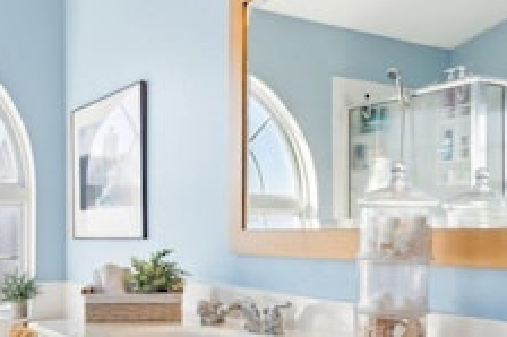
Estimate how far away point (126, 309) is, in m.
2.15
